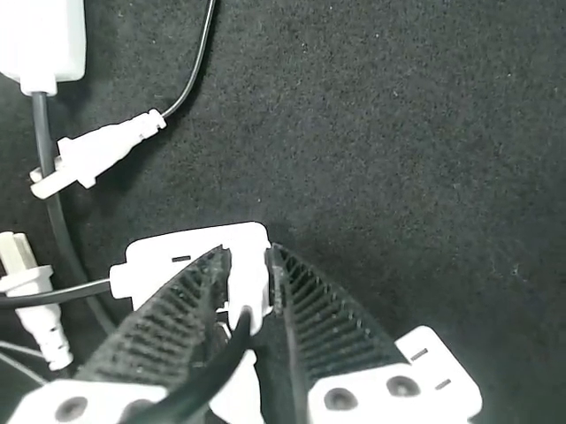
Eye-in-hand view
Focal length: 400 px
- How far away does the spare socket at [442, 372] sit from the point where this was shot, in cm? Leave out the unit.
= 13.7
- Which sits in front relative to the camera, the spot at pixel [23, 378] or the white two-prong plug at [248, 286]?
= white two-prong plug at [248, 286]
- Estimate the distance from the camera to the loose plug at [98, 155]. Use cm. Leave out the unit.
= 14.6
